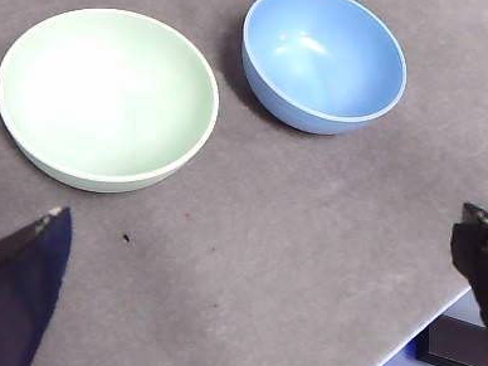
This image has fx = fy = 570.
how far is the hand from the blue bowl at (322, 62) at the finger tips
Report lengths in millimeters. 382
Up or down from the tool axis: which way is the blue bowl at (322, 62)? down
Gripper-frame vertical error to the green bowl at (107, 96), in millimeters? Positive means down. 65
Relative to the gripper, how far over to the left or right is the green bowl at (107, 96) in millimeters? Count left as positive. 116
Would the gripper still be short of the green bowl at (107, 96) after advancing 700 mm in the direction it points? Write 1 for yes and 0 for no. 0
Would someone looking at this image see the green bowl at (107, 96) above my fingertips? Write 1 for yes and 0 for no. 1
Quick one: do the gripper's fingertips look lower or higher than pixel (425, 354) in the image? higher
